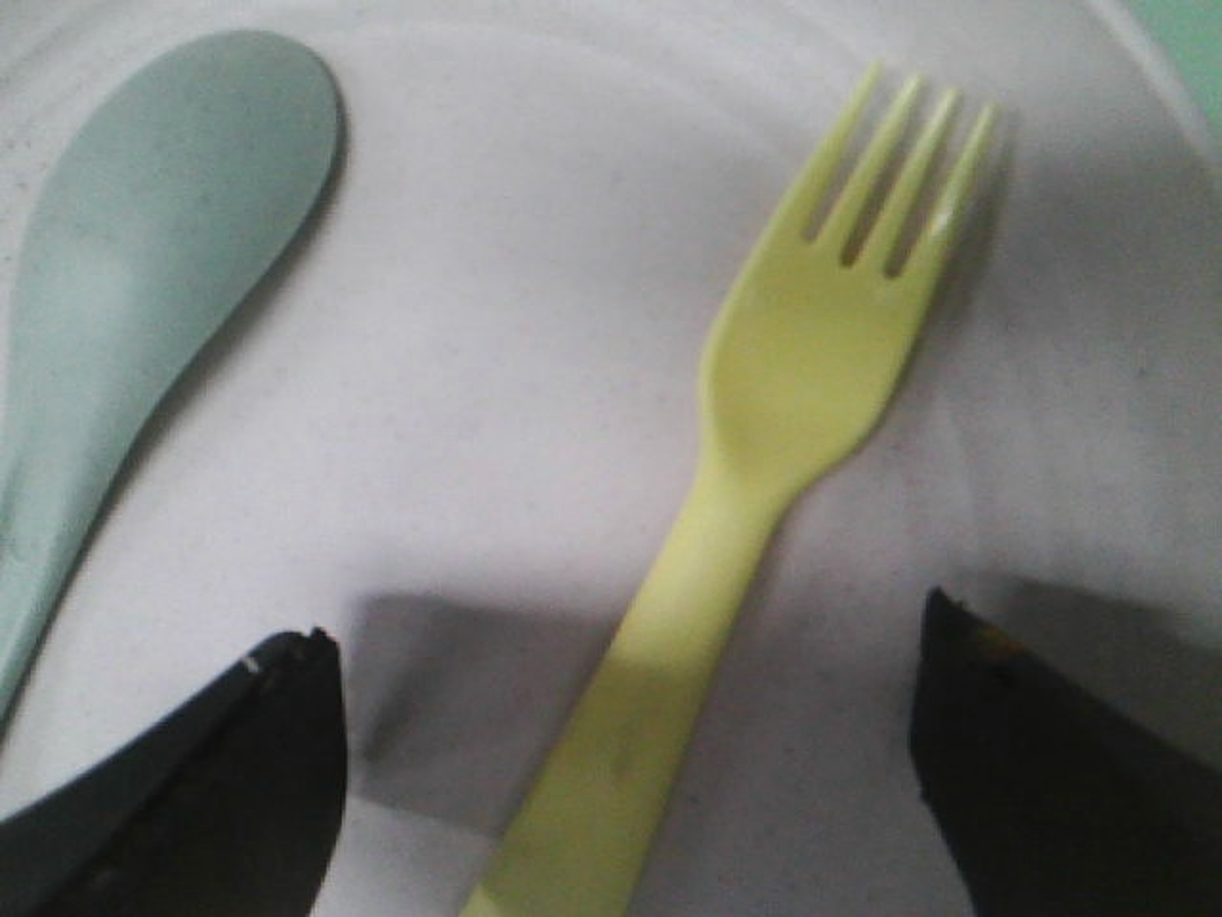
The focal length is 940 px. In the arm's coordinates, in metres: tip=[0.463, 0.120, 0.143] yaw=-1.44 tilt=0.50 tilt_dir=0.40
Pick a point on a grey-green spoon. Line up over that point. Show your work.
Grey-green spoon: at (197, 170)
Where the gripper would land: (639, 682)
Error right in the image ≈ -0.064 m
Error up in the image ≈ 0.075 m
Image right, in the arm's axes = (cos(yaw), sin(yaw)) = (cos(-1.44), sin(-1.44)) = (0.130, -0.991)
Image up, in the arm's axes = (-sin(yaw), cos(yaw)) = (0.991, 0.130)
Move = error right · image right + error up · image up = -0.064 · (0.130, -0.991) + 0.075 · (0.991, 0.130) = (0.066, 0.073) m
Target = tip + move = (0.463, 0.120) + (0.066, 0.073) = (0.529, 0.193) m
Distance to move = √(0.066² + 0.073²) = 0.098 m
Lined up before moving (within 0.02 m)? 0.098 ≥ 0.02, so no
